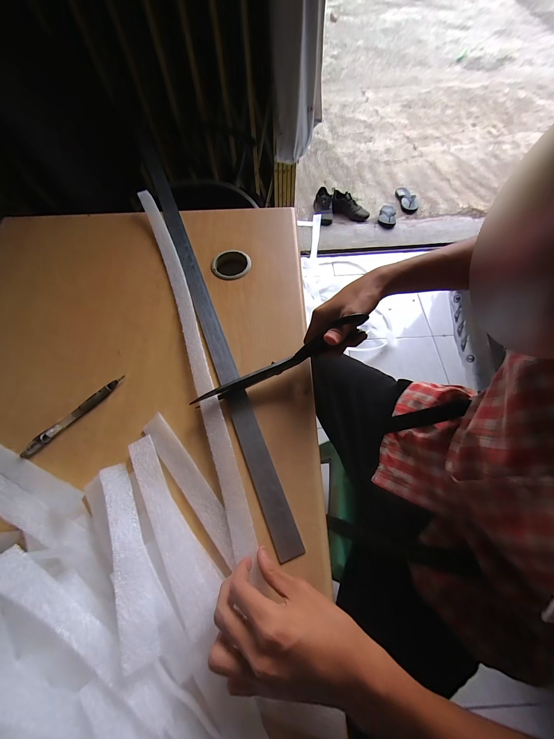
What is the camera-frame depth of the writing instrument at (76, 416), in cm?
36.0
